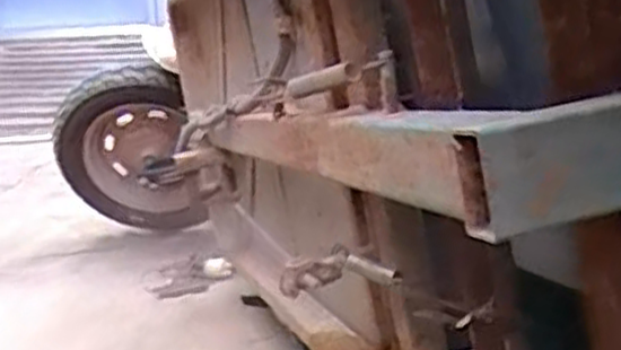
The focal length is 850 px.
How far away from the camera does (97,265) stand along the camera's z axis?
1.678 meters

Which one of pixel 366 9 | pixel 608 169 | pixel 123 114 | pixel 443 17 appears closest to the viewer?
pixel 608 169

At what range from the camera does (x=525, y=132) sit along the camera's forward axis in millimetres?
364

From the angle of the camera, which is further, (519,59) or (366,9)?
(366,9)

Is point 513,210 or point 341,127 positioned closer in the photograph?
point 513,210

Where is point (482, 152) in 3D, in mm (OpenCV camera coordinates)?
(74, -9, 366)

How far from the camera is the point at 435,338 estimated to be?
0.679 meters

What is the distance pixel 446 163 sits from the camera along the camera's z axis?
0.430m

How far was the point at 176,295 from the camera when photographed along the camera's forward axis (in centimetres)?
147.9

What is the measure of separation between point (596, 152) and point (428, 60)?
18.1 cm

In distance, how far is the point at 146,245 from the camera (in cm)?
171.6

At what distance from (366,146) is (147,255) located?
117.4 cm

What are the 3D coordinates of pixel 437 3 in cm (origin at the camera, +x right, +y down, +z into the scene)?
(7.5, -10.0, 49.7)

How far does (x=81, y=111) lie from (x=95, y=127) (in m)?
0.041

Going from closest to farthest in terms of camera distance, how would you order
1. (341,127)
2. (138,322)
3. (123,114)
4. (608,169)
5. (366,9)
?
(608,169)
(341,127)
(366,9)
(138,322)
(123,114)

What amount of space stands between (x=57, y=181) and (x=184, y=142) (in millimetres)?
1679

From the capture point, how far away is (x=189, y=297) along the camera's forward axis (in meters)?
1.457

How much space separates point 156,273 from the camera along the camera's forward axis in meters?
1.562

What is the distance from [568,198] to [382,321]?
0.417 m

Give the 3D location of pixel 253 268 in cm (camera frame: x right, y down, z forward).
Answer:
(-7.8, 12.8, 118.2)

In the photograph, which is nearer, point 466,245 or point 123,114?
point 466,245

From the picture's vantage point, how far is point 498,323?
50.3 centimetres

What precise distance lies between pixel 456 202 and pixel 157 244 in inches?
51.53
